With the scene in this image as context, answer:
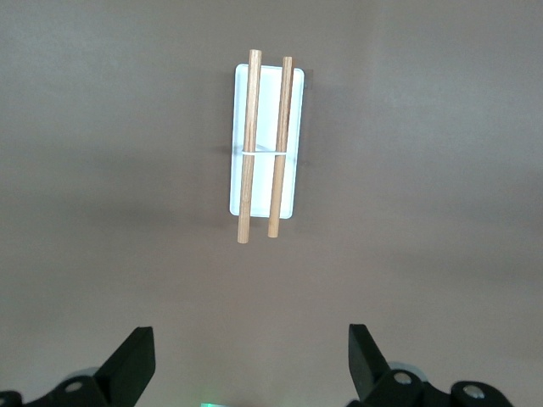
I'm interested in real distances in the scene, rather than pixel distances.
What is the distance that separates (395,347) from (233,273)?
0.346 metres

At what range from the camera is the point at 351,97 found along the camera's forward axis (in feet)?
1.695

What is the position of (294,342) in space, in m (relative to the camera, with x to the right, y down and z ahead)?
(0.039, 0.257, 0.624)

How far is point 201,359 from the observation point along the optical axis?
630mm

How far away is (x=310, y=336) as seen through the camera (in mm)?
622

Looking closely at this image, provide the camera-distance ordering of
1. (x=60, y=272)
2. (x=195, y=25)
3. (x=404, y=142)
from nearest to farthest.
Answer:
(x=195, y=25) → (x=404, y=142) → (x=60, y=272)

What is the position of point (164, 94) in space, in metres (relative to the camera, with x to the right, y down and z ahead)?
(-0.172, -0.176, 0.511)

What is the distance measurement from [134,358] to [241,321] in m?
0.507

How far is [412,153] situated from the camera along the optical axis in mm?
540

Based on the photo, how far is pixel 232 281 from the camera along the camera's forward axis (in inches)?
23.25

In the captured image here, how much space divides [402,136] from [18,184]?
638mm

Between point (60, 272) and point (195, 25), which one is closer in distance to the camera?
point (195, 25)

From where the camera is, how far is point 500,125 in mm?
531

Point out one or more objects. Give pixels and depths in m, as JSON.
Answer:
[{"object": "rack", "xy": [266, 143], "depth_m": 0.489}]

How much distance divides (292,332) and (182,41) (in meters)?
0.533

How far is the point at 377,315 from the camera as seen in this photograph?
61.3cm

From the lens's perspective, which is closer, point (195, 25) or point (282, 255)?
point (195, 25)

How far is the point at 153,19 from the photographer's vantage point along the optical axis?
485 mm
